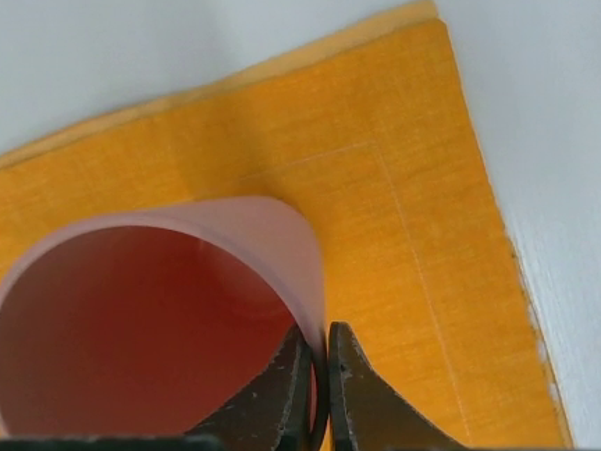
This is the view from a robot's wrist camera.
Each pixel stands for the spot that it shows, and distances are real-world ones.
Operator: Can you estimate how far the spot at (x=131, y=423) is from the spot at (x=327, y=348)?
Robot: 76 millimetres.
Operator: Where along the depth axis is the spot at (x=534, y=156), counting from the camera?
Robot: 268 millimetres.
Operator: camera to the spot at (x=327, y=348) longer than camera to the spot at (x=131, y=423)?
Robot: No.
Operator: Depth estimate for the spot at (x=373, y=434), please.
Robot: 74 millimetres.
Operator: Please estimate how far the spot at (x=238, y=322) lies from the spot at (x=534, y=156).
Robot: 166 millimetres.
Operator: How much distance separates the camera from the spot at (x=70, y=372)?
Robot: 157 millimetres.
